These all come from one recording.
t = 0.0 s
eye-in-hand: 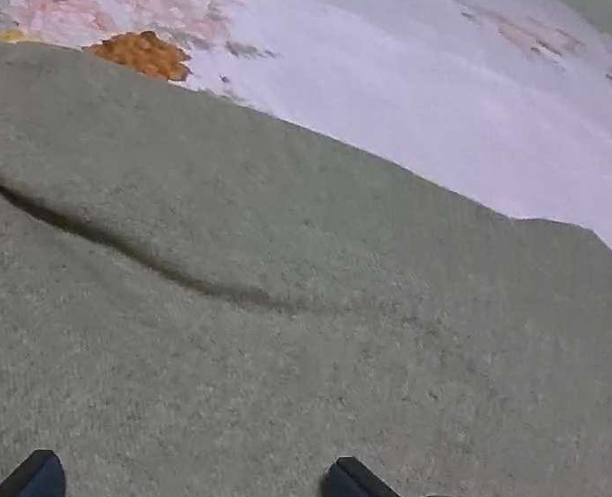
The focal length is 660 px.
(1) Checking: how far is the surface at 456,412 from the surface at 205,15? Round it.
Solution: 32 cm.
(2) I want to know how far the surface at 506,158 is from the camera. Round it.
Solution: 41 cm.
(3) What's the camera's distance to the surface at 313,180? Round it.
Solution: 27 cm.
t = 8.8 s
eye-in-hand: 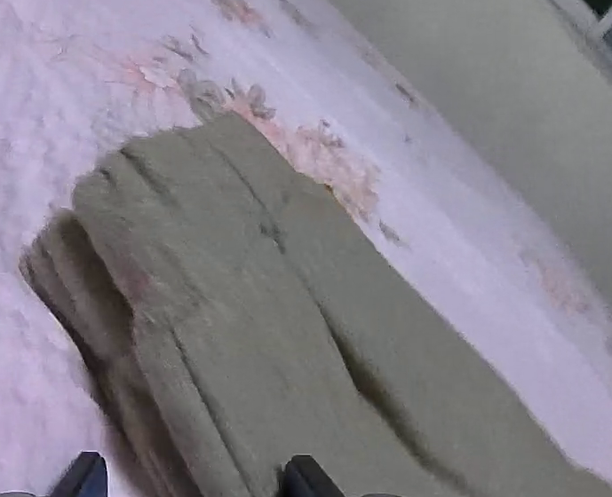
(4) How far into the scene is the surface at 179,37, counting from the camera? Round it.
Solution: 40 cm.
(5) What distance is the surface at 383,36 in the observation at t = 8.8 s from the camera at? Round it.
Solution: 169 cm.
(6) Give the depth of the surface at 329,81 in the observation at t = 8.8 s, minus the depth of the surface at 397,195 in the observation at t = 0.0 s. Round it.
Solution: 35 cm.
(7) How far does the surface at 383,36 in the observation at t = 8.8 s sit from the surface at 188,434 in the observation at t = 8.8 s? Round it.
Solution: 168 cm.
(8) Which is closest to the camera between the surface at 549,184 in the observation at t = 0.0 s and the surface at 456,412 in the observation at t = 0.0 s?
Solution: The surface at 456,412 in the observation at t = 0.0 s.
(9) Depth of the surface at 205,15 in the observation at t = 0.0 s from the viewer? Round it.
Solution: 42 cm.
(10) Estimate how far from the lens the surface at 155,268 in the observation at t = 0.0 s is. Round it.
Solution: 20 cm.
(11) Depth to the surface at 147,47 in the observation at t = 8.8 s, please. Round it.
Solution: 34 cm.
